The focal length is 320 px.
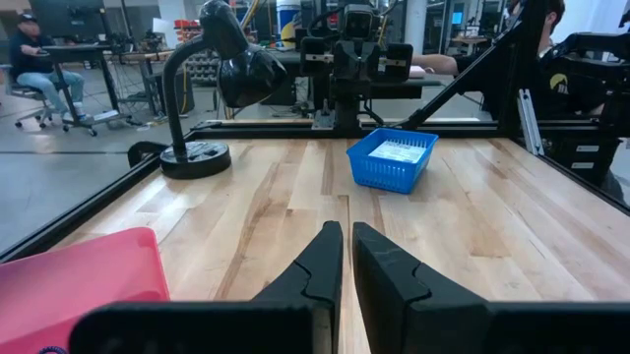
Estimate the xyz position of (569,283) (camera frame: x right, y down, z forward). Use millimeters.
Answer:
(204, 84, 255)

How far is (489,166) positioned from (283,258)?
0.307 m

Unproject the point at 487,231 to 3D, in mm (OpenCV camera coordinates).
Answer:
(168, 51, 313)

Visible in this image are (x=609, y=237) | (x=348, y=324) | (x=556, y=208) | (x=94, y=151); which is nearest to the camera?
(x=348, y=324)

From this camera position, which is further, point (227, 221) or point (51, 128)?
point (51, 128)

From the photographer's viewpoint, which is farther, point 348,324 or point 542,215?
point 542,215

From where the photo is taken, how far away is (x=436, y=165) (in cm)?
43.3

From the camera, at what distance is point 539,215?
331mm

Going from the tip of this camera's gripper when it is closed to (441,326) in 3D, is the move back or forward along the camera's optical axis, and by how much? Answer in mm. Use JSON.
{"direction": "back", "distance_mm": 65}

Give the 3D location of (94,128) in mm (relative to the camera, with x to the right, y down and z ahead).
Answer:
(-2066, -478, 2926)

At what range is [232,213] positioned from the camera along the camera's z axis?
1.165ft

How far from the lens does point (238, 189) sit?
398 millimetres

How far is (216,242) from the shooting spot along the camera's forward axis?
315 millimetres

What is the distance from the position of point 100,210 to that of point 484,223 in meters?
0.426

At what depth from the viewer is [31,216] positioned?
174.1cm

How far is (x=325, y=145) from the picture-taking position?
1.654 feet

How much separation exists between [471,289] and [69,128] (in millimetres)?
3641

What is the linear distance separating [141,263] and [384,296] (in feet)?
0.956

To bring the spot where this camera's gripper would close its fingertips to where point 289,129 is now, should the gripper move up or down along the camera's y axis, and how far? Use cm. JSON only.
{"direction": "up", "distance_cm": 11.0}

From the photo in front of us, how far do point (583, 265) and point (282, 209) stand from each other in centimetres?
28.4

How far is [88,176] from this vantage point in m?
2.116

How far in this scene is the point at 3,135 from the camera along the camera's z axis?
282.8 cm

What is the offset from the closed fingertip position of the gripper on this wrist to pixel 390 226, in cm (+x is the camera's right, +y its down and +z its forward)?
(6.4, 2.9, 21.7)

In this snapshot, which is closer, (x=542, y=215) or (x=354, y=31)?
(x=542, y=215)

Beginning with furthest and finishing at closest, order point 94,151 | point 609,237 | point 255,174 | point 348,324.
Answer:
point 94,151 → point 255,174 → point 609,237 → point 348,324

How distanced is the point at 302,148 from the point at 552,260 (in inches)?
13.21

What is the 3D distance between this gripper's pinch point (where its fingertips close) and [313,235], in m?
0.212
